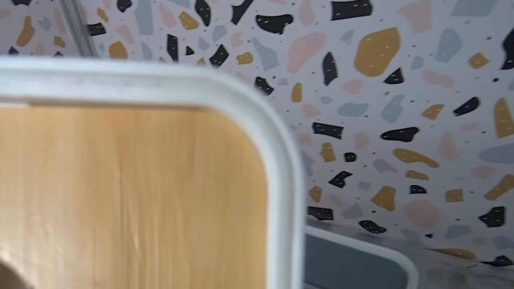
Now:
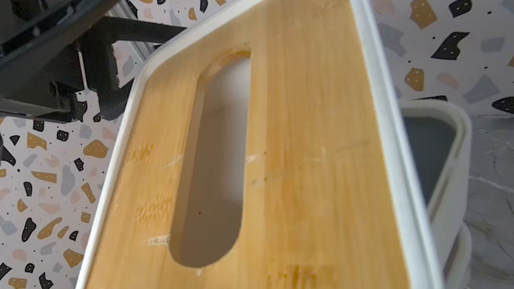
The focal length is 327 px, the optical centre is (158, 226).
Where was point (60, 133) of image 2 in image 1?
hidden
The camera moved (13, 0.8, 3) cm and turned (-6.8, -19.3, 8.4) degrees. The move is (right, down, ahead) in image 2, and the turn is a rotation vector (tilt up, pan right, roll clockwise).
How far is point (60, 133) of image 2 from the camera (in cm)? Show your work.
In image 1: hidden, so can't triangulate
Depth ≈ 72.5 cm
